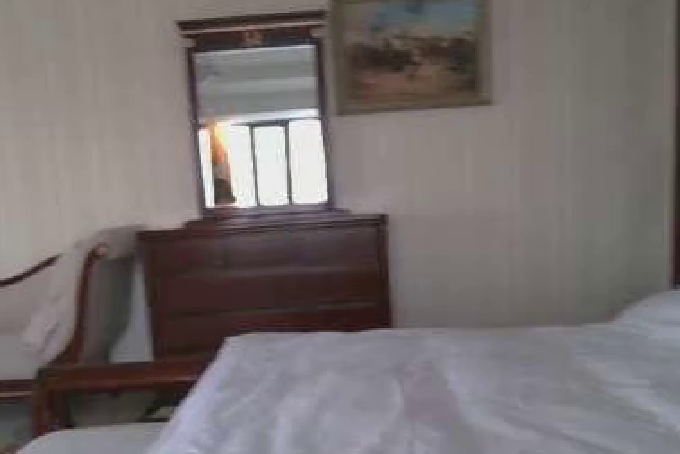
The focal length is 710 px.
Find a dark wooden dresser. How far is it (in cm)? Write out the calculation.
Position in the image: (291, 271)
Opposite edges: (147, 294), (385, 261)
Apparent span = √((385 − 147)² + (294 − 261)²) = 240 px
Real span ≈ 112.3 cm
Distance = focal length × real span ÷ apparent span = 710 × 112.3 ÷ 240 = 332.2 cm
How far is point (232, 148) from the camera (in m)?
3.618
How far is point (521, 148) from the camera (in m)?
3.666
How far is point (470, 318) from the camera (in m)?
3.812
